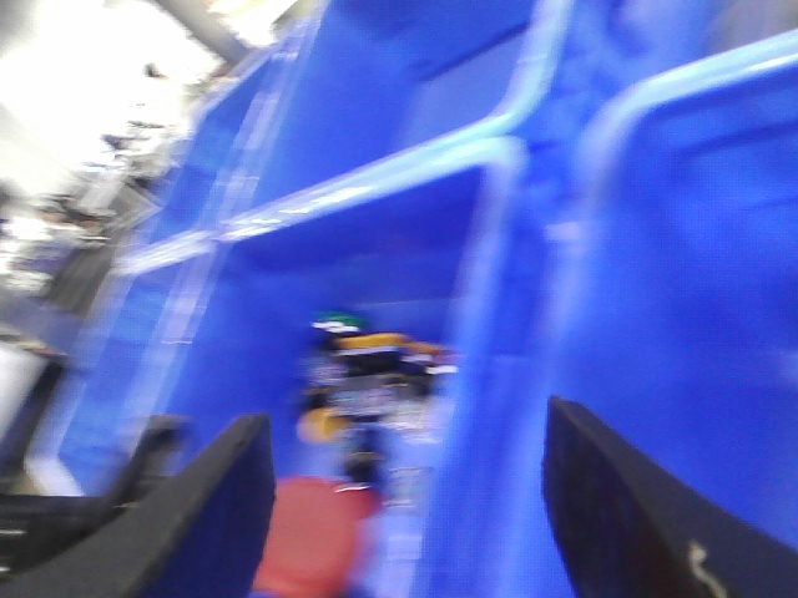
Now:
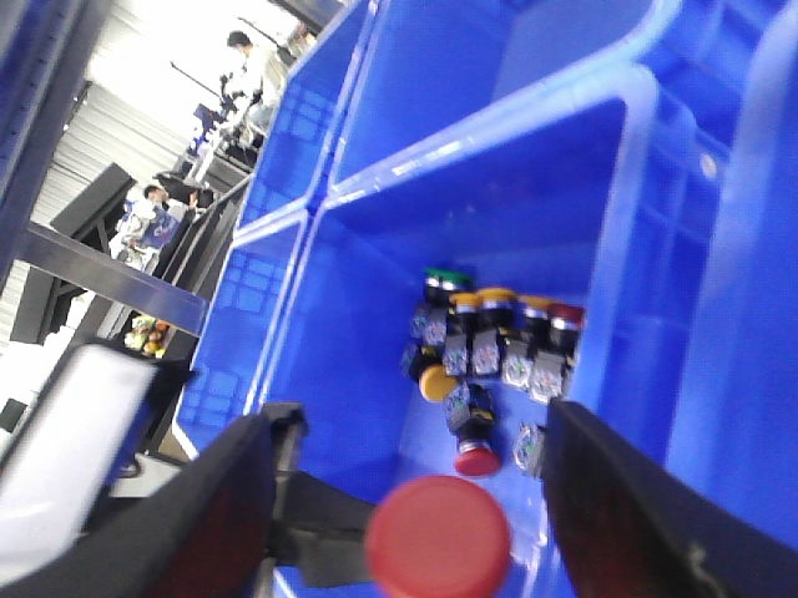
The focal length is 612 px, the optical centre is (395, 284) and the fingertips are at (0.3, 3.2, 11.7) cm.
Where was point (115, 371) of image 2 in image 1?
out of view
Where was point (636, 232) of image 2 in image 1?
[496, 283]
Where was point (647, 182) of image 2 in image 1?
[511, 241]
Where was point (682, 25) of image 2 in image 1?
[552, 106]
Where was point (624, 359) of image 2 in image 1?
[483, 392]
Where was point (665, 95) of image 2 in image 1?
[536, 165]
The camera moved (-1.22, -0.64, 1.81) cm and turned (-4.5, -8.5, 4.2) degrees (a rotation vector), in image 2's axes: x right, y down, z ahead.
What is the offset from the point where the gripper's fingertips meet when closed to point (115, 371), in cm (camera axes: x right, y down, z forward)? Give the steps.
Same point in image 1: out of view, so can't triangulate
Depth ≈ 20.3 cm
Right of the camera = (x - centre x) × depth / focal length = (115 - 395) × 20.3 / 612 = -9.3 cm
Down from the camera = (y - centre y) × depth / focal length = (371 - 284) × 20.3 / 612 = 2.9 cm
Offset = (right, down, depth) - fingertips = (-9.3, 2.9, 20.3) - (0.3, 3.2, 11.7) = (-9.6, -0.3, 8.6) cm
Between the fingers? no
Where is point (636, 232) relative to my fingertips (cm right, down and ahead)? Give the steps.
Same point in image 1: (496, 283)
Lens distortion: small
With the camera's turn undone = (496, 283) rotated by (4.5, 8.5, -4.2) degrees = (591, 223)
Parallax in x = 591 - 636 = -45 px
Pixels from centre = 591 - 395 = 196 px
Depth = (focal length × move right - pixels from centre × move ahead) / parallax = (612 × (-1.22) - 196 × 1.81) / (-45) = (-746.64 - 354.76) / (-45) = -1101.4 / (-45) = 24.5 cm
Right of the camera = (x - centre x) × depth / focal length = (636 - 395) × 24.5 / 612 = 9.6 cm
Down from the camera = (y - centre y) × depth / focal length = (232 - 284) × 24.5 / 612 = -2.1 cm
Offset = (right, down, depth) - fingertips = (9.6, -2.1, 24.5) - (0.3, 3.2, 11.7) = (9.3, -5.3, 12.8) cm
Between the fingers? no
